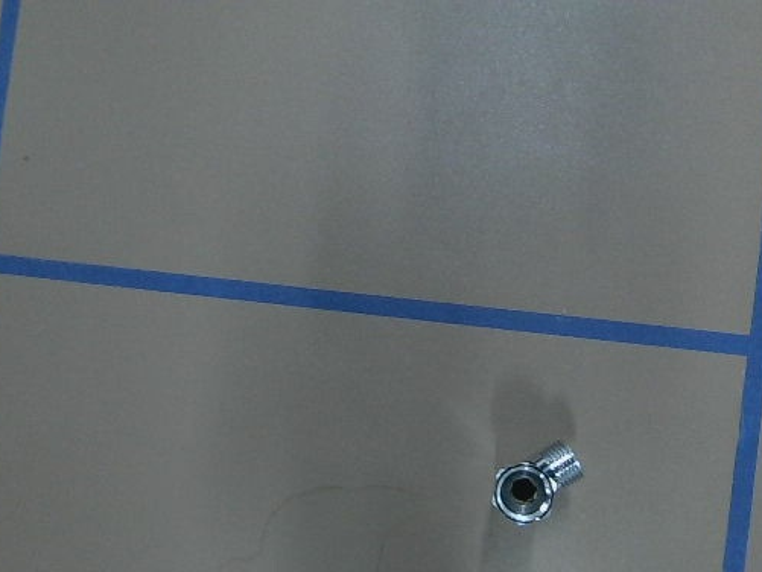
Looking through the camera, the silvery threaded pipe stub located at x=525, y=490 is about 11.9 in away.
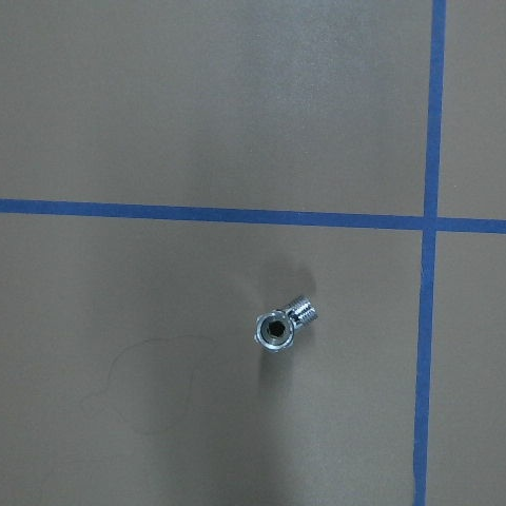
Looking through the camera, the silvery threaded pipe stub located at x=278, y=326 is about 12.3 in away.
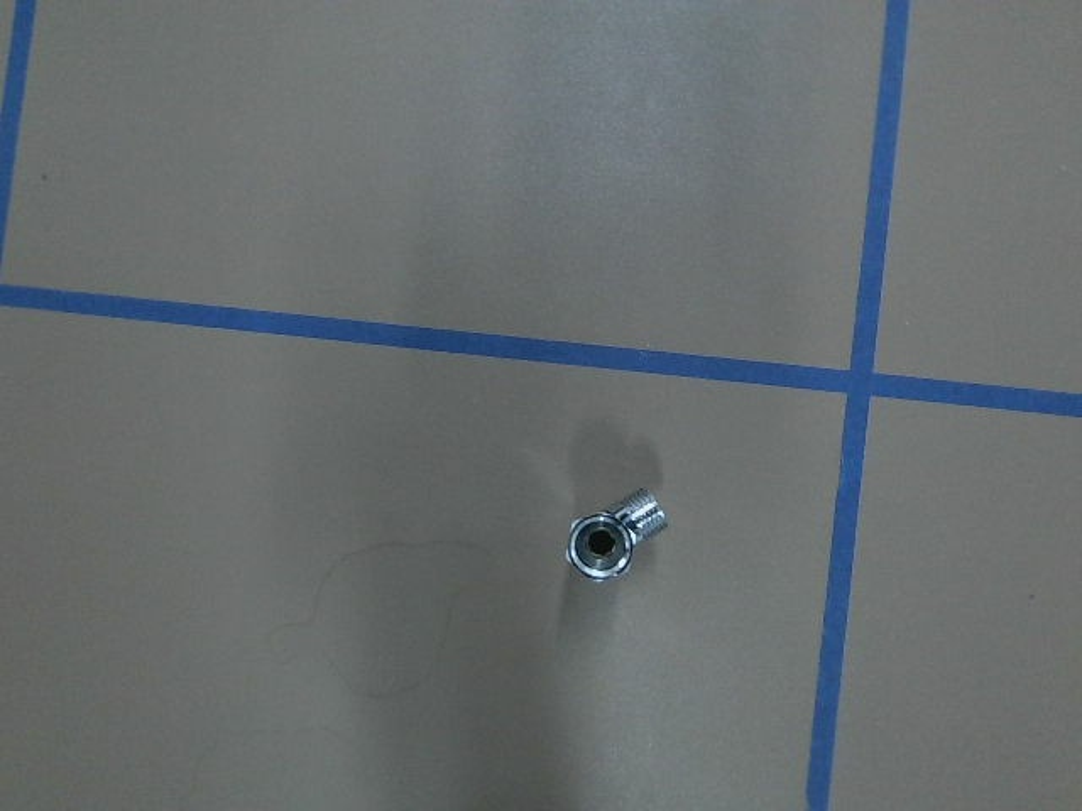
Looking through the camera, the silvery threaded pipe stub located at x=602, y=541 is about 11.9 in away.
